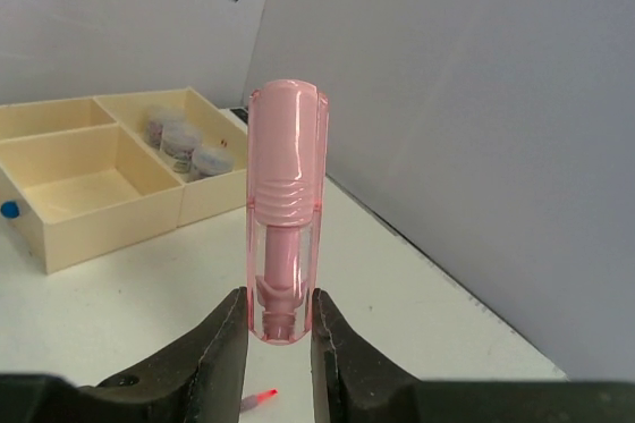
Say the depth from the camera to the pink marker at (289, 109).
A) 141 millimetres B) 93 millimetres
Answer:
A) 141 millimetres
